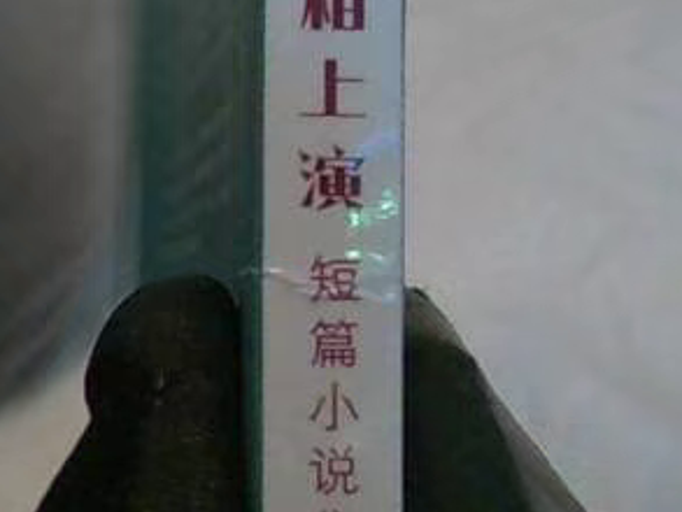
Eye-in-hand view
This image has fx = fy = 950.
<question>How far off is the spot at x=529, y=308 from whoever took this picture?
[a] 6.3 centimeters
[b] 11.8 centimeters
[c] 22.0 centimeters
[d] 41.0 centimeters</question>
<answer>[d] 41.0 centimeters</answer>
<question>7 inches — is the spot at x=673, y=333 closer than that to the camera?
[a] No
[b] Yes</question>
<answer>[a] No</answer>
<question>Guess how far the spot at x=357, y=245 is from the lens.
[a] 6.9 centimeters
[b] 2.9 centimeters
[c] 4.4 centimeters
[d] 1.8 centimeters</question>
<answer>[a] 6.9 centimeters</answer>
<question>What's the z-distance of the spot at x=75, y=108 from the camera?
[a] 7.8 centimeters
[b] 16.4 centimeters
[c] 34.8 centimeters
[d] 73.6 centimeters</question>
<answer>[c] 34.8 centimeters</answer>
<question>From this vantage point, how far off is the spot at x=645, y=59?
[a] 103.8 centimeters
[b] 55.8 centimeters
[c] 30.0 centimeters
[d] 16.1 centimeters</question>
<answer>[b] 55.8 centimeters</answer>
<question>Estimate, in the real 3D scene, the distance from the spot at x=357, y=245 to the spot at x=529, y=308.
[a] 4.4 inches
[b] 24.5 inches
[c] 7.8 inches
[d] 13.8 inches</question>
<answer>[d] 13.8 inches</answer>
